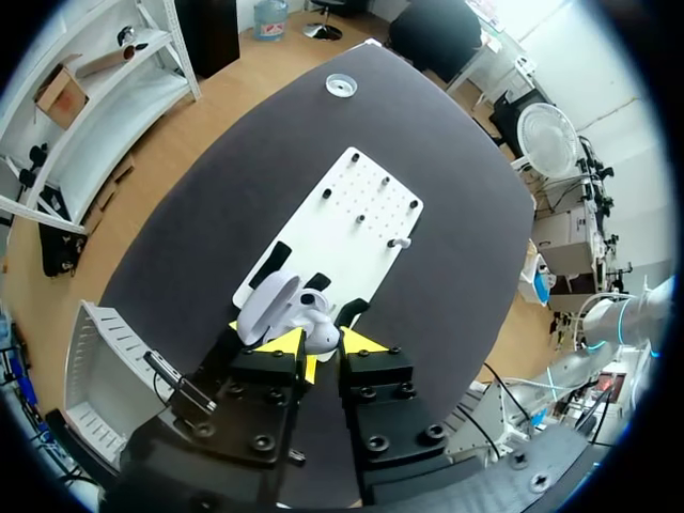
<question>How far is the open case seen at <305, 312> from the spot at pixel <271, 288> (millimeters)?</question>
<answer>roughly 26 millimeters</answer>
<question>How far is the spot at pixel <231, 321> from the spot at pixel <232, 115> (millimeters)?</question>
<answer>roughly 1269 millimeters</answer>
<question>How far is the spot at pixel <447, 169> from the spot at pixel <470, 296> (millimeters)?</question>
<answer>roughly 253 millimeters</answer>
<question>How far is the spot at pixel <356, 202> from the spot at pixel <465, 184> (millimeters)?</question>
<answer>roughly 260 millimeters</answer>
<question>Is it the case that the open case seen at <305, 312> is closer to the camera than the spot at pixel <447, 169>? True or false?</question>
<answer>true</answer>
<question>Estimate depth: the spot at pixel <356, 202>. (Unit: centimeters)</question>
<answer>roughly 32.9 centimeters</answer>
